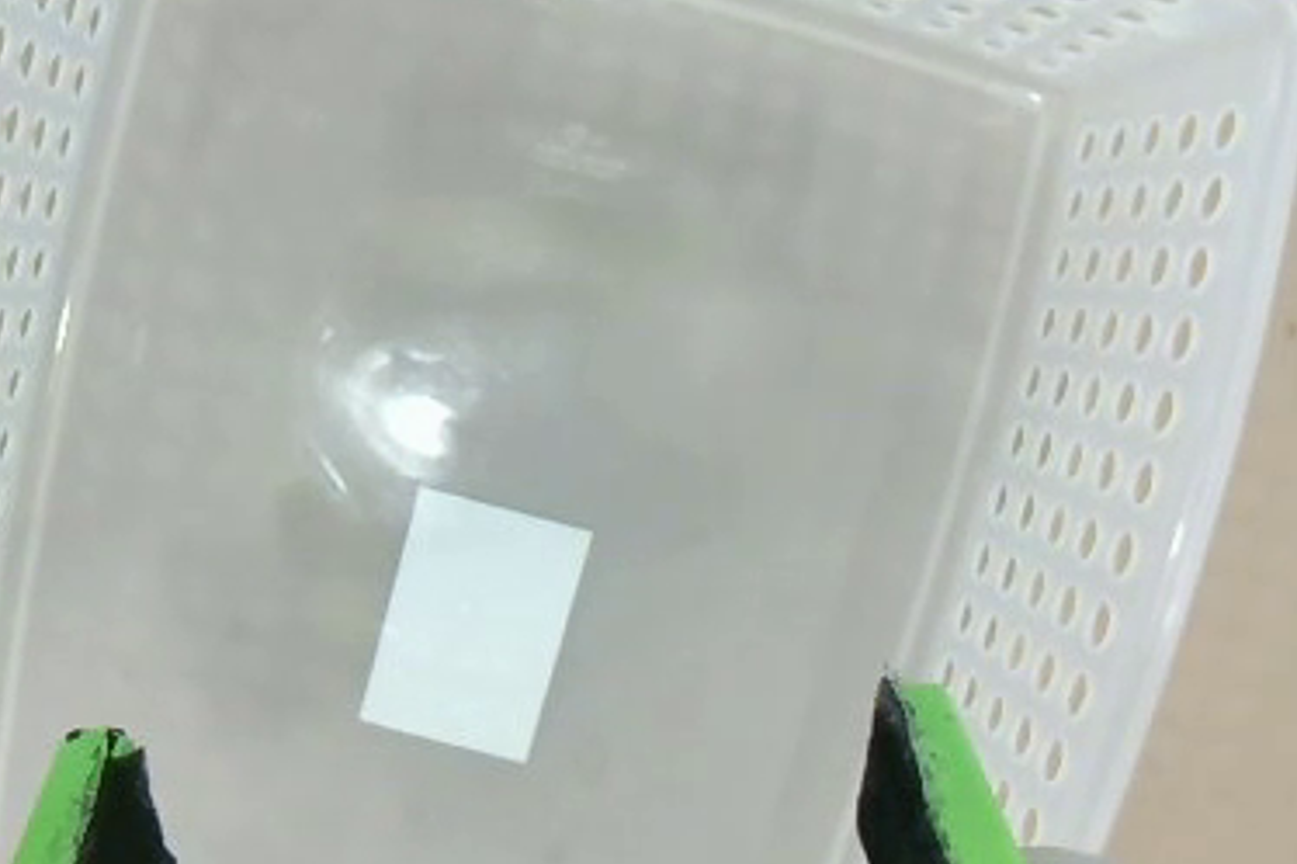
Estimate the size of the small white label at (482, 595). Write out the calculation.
True size ≈ 5.0 cm
Edges: (443, 739), (505, 512)
Apparent size = √((505 - 443)² + (739 - 512)²) = 235 px
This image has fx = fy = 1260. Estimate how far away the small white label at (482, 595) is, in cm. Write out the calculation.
Distance = focal length · true size / apparent size = 1260 · 5.0 / 235 = 26.8 cm
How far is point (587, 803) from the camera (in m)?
0.260
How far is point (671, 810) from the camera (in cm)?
26.0
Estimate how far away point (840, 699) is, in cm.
25.7
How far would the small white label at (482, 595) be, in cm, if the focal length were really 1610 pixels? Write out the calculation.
Distance = focal length · true size / apparent size = 1610 · 5.0 / 235 = 34.3 cm
